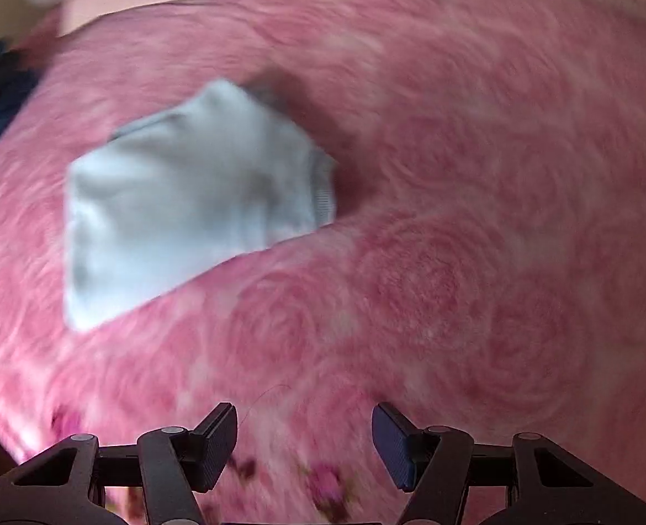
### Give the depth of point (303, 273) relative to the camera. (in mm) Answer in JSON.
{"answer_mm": 358}

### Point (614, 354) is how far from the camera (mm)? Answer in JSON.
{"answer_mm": 268}

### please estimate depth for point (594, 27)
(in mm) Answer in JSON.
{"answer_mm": 408}

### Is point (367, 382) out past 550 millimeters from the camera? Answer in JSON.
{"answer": false}

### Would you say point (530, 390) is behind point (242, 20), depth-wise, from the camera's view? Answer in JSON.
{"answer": false}

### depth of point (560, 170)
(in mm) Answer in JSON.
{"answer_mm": 349}

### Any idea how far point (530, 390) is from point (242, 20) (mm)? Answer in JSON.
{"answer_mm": 613}

